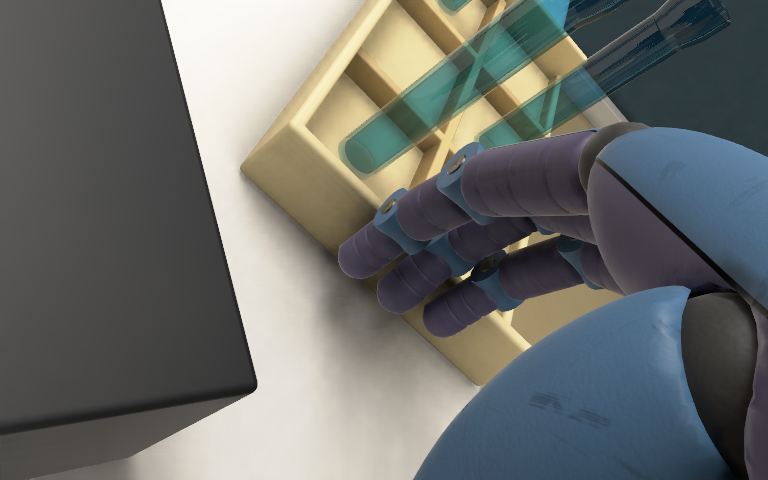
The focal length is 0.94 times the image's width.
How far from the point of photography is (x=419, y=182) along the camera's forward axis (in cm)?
28.3

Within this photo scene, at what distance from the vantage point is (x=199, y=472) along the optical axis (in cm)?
18.2

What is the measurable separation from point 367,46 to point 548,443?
0.832 ft

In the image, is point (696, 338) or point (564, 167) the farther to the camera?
point (564, 167)

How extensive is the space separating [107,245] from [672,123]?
2.70 metres

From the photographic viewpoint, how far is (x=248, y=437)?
7.71 inches

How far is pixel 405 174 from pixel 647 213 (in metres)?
0.19

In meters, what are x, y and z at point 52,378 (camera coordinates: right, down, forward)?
(-0.051, 0.021, 0.112)

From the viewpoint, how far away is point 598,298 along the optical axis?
6.738 feet

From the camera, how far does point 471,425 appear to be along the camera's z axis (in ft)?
0.31

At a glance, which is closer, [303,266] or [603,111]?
[303,266]

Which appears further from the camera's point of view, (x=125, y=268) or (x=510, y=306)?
(x=510, y=306)

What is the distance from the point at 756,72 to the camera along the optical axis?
237.6 centimetres

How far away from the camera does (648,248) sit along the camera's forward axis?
0.335ft

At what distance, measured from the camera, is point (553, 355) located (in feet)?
0.30

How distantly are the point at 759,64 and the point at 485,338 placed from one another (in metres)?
2.49

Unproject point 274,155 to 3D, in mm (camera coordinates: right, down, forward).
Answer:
(-34, -26, 227)

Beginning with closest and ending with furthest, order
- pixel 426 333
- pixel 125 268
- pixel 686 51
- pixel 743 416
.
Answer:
pixel 743 416, pixel 125 268, pixel 426 333, pixel 686 51

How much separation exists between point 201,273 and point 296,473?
85 millimetres

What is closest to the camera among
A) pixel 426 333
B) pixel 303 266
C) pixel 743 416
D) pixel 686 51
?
pixel 743 416

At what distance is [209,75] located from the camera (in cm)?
24.6

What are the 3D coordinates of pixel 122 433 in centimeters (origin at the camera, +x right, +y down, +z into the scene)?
(-4.9, 3.6, 13.5)
